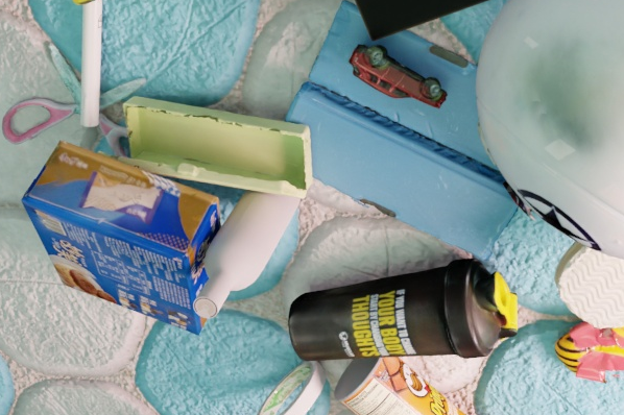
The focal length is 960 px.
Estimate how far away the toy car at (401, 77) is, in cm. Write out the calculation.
Opposite edges: (352, 52), (441, 105)
Real size parallel to the image plane ~ 9.0 cm
Apparent size = sqrt((441 - 352)**2 + (105 - 52)**2) = 104 px
Distance from the camera = focal length * real size / apparent size = 960 * 9.0 / 104 = 83.1 cm
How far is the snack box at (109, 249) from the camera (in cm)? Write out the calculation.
Opposite edges: (21, 200), (204, 269)
Real size parallel to the image plane ~ 18.5 cm
Apparent size = sqrt((204 - 21)**2 + (269 - 200)**2) = 196 px
Distance from the camera = focal length * real size / apparent size = 960 * 18.5 / 196 = 90.6 cm
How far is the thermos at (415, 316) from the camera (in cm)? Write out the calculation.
Opposite edges: (289, 312), (516, 307)
Real size parallel to the image plane ~ 22.3 cm
Apparent size = sqrt((516 - 289)**2 + (312 - 307)**2) = 227 px
Distance from the camera = focal length * real size / apparent size = 960 * 22.3 / 227 = 94.3 cm
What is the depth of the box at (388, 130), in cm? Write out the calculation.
Opposite edges: (293, 102), (515, 213)
Real size parallel to the image plane ~ 22.8 cm
Apparent size = sqrt((515 - 293)**2 + (213 - 102)**2) = 248 px
Distance from the camera = focal length * real size / apparent size = 960 * 22.8 / 248 = 88.3 cm
